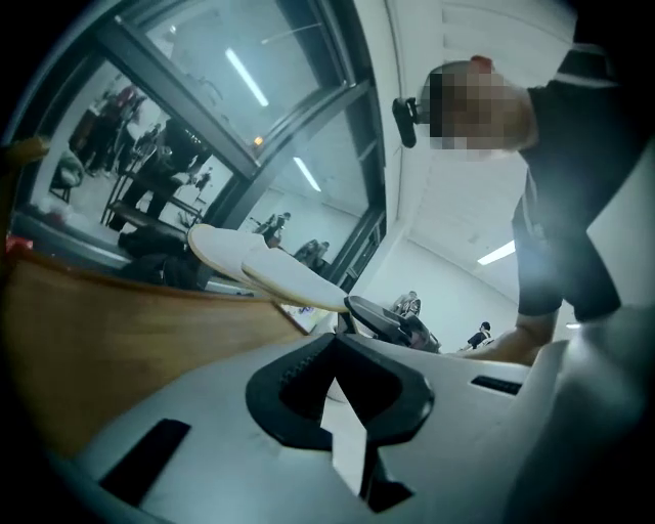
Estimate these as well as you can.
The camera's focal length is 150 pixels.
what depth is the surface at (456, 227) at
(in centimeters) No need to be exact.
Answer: ~240cm.
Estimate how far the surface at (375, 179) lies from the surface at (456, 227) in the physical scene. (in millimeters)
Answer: ~1941mm.
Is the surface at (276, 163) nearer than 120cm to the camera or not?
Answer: Yep.
